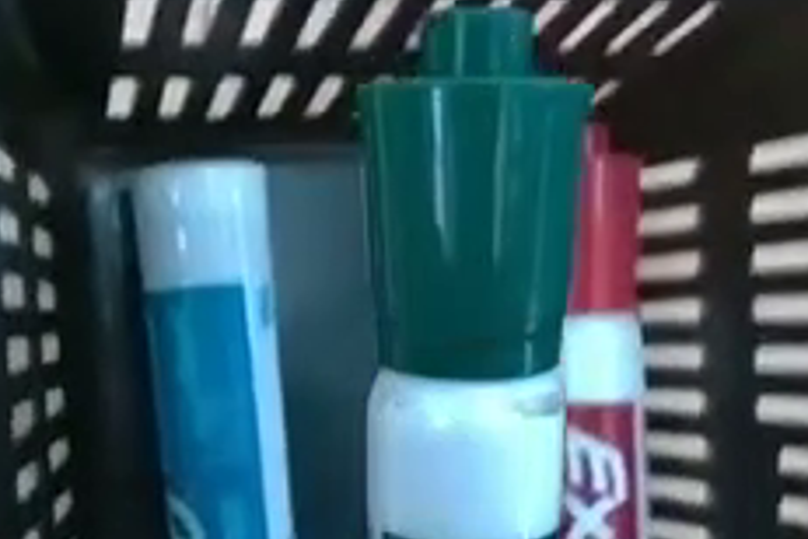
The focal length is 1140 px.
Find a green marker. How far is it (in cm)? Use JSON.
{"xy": [456, 407], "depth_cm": 8.9}
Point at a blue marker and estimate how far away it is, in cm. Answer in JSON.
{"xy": [211, 442], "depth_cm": 15.2}
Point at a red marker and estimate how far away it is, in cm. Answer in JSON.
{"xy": [613, 372], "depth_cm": 16.8}
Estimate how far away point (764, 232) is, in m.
0.16
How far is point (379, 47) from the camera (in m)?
0.14
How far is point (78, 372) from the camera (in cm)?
15.8
